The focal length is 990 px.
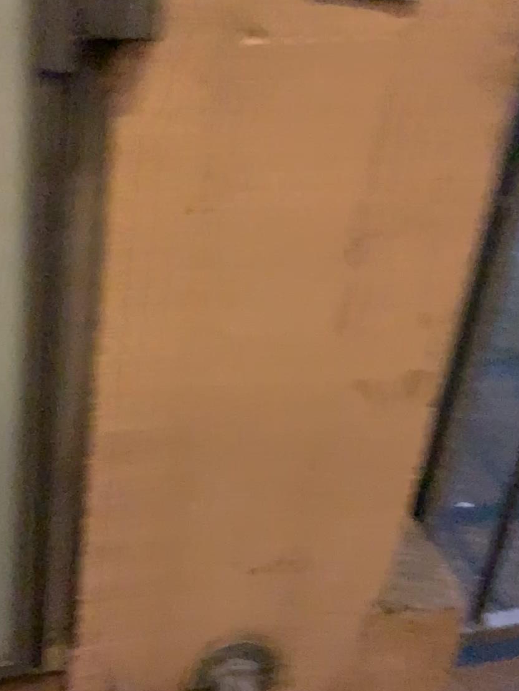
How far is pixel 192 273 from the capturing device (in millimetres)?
771

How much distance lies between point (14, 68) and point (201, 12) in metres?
0.13

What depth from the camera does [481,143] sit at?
2.65 ft

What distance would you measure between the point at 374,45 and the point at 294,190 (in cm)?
12

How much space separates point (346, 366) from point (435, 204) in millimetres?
159

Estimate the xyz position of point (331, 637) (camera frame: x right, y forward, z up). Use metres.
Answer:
(0.08, 1.04, -0.31)

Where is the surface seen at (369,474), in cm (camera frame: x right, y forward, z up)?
(10, 94, -12)

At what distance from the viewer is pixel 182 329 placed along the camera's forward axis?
31.2 inches

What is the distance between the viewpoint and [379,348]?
873 millimetres

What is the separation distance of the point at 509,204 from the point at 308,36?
1.67 ft

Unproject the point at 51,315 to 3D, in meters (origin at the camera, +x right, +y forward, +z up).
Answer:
(-0.16, 0.75, 0.02)

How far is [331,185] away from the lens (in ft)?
2.57

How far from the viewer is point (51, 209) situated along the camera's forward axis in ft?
2.35

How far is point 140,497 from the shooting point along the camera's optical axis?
2.83 feet

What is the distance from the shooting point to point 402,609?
109 centimetres

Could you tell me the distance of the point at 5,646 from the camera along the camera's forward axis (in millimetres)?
879
